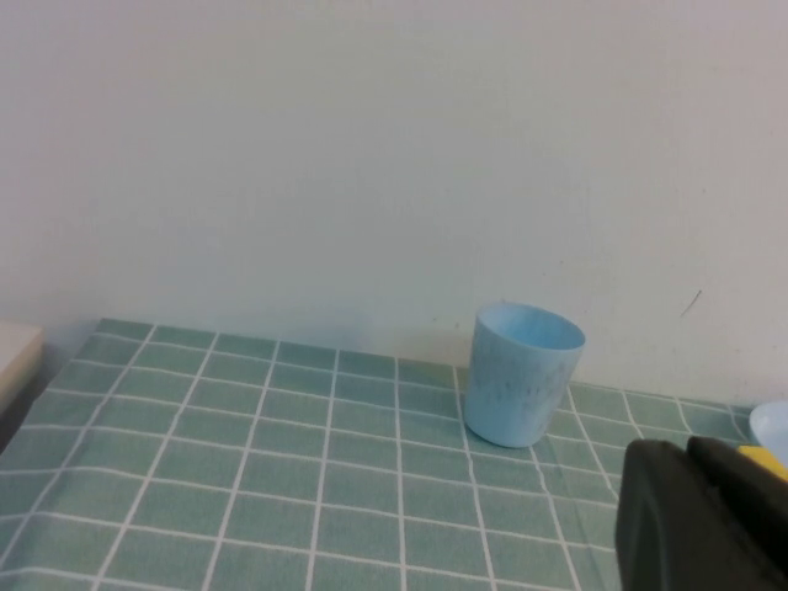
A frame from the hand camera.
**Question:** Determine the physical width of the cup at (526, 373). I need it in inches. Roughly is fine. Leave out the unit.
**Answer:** 3

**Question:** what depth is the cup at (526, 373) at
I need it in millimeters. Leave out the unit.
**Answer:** 500

